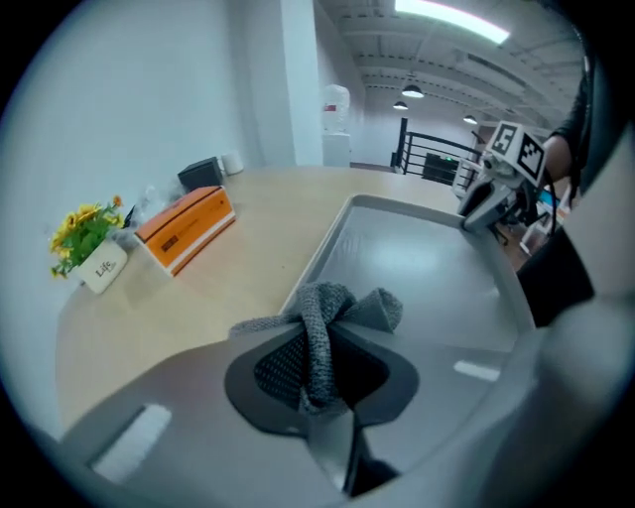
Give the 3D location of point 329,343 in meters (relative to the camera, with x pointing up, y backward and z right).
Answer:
(-0.063, -0.091, 0.008)

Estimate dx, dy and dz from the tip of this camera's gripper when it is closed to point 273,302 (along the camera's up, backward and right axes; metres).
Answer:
(0.000, -0.038, -0.055)

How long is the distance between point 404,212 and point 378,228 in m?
0.072

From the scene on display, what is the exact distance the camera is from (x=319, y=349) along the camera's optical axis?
0.286 ft

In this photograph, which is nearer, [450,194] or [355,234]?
[355,234]

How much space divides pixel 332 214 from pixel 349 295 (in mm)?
184

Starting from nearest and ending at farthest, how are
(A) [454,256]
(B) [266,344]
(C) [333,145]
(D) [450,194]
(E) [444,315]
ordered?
(B) [266,344] < (E) [444,315] < (A) [454,256] < (D) [450,194] < (C) [333,145]

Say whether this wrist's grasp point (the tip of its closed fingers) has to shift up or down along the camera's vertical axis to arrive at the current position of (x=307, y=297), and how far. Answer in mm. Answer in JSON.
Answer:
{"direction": "up", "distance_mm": 19}

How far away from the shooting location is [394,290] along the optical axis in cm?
13.7

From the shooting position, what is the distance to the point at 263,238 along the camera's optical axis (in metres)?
0.226

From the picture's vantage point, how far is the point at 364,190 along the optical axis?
0.349m

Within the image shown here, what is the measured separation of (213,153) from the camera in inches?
22.62

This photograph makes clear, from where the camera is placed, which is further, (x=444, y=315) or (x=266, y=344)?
(x=444, y=315)

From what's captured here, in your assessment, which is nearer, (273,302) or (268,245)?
(273,302)

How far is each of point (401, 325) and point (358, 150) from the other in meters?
4.926

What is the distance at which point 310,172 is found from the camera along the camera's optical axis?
0.490 meters

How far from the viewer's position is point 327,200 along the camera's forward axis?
0.313 metres

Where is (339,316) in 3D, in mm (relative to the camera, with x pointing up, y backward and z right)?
(-50, -110, 17)

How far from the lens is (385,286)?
14.1 centimetres

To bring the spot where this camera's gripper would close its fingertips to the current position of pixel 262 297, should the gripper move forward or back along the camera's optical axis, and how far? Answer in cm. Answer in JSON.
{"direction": "forward", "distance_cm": 4.2}

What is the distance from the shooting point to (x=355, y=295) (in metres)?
0.137

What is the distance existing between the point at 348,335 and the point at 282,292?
9.5 centimetres

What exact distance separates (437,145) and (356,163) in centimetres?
226.6

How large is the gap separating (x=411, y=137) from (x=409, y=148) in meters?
0.214

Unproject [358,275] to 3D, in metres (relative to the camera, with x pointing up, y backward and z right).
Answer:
(-0.025, -0.152, 0.042)

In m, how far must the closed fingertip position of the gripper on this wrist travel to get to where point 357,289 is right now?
0.046

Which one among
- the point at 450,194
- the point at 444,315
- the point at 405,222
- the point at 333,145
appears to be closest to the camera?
the point at 444,315
